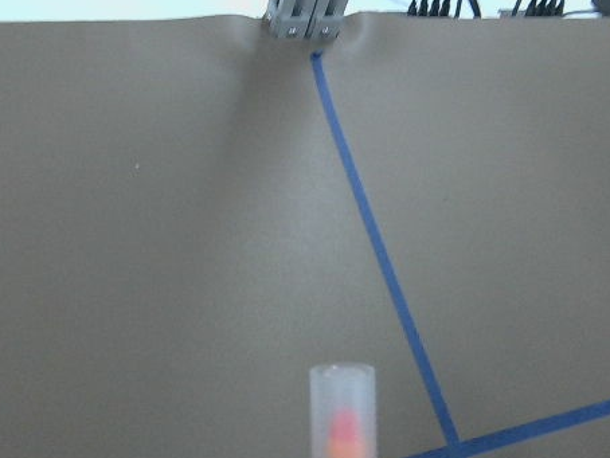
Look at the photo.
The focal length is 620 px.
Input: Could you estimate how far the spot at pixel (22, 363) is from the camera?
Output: approx. 36.1 centimeters
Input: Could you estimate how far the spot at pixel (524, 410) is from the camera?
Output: approx. 41.3 centimeters
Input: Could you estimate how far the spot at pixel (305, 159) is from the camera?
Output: approx. 46.0 centimeters
